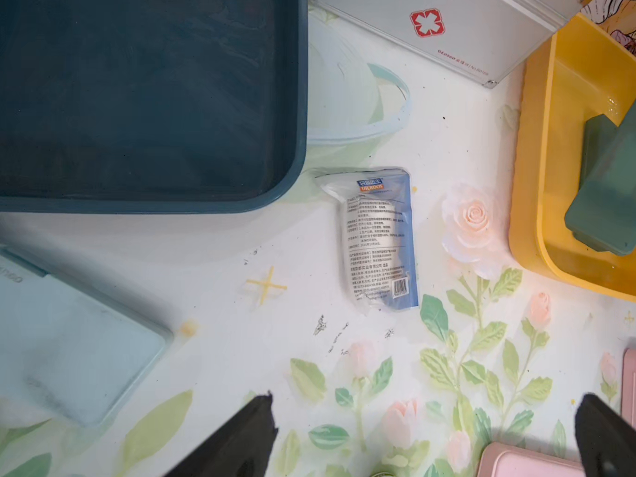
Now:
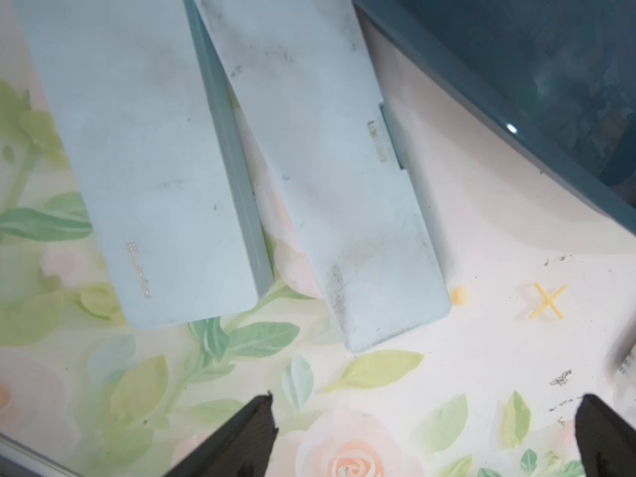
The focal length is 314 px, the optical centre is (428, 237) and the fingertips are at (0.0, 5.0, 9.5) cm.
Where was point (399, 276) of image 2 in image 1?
[98, 346]
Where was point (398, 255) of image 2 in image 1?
[82, 331]
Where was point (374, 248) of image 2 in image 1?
[56, 342]
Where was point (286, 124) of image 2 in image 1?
out of view
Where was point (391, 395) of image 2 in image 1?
[185, 439]
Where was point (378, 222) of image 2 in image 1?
[46, 322]
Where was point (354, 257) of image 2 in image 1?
[41, 361]
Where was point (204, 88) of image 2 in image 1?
out of view
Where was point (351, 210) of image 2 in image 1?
[16, 329]
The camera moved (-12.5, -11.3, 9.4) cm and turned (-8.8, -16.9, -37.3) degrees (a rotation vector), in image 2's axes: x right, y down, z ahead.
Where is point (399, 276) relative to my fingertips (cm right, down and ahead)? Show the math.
In image 1: (98, 346)
Lens distortion: small
With the camera's turn undone = (98, 346) rotated by (8.8, 16.9, 37.3) degrees = (260, 132)
Parallax in y = 132 - 276 = -144 px
Pixels from centre = 132 - 237 = -105 px
Depth = (focal length * move down - pixels from centre * move ahead) / parallax = (314 * (-11.3) - (-105) * 9.4) / (-144) = (-3548.2 - (-987)) / (-144) = -2561.2 / (-144) = 17.8 cm
Right of the camera = (x - centre x) * depth / focal length = (399 - 428) * 17.8 / 314 = -1.6 cm
Down from the camera = (y - centre y) * depth / focal length = (276 - 237) * 17.8 / 314 = 2.2 cm
Offset = (right, down, depth) - fingertips = (-1.6, 2.2, 17.8) - (0.0, 5.0, 9.5) = (-1.6, -2.8, 8.3) cm
Between the fingers? no
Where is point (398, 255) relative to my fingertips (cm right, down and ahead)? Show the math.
In image 1: (82, 331)
Lens distortion: small
With the camera's turn undone = (82, 331) rotated by (8.8, 16.9, 37.3) degrees = (257, 114)
Parallax in x = 257 - 398 = -141 px
Pixels from centre = 257 - 428 = -171 px
Depth = (focal length * move right - pixels from centre * move ahead) / parallax = (314 * (-12.5) - (-171) * 9.4) / (-141) = (-3925 - (-1607.4)) / (-141) = -2317.6 / (-141) = 16.4 cm
Right of the camera = (x - centre x) * depth / focal length = (398 - 428) * 16.4 / 314 = -1.6 cm
Down from the camera = (y - centre y) * depth / focal length = (255 - 237) * 16.4 / 314 = 0.9 cm
Offset = (right, down, depth) - fingertips = (-1.6, 0.9, 16.4) - (0.0, 5.0, 9.5) = (-1.6, -4.1, 6.9) cm
Between the fingers? no
